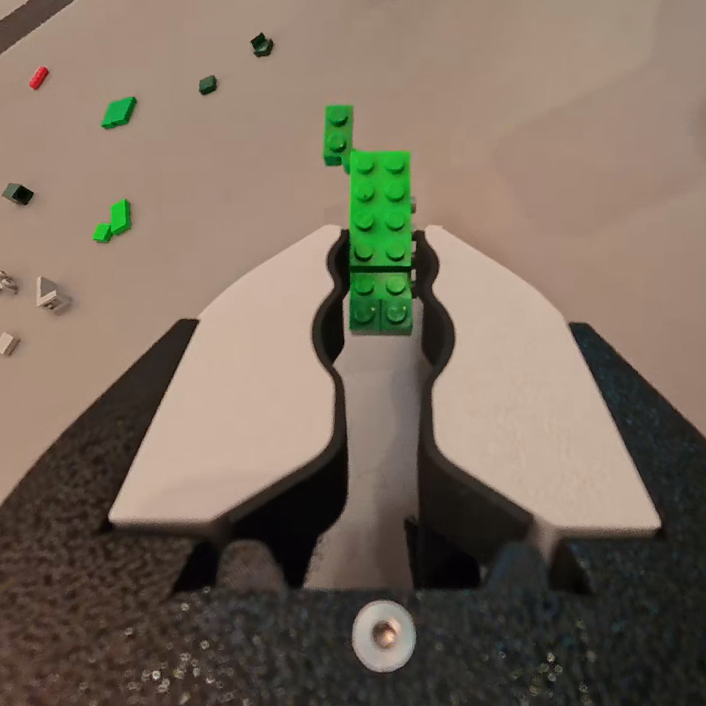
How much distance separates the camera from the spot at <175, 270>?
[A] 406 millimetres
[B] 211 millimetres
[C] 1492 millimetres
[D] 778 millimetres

B

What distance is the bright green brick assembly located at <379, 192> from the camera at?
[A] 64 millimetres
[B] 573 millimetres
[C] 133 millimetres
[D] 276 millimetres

C

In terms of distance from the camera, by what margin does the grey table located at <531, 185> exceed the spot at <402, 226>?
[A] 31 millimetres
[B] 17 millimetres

A

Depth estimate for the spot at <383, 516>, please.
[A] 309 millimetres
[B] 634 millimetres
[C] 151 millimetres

C

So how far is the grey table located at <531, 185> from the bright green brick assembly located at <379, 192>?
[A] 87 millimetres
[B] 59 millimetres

B

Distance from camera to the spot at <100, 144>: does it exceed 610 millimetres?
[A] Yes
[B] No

B

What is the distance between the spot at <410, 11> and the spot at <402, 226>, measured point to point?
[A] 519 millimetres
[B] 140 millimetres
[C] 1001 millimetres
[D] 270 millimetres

B

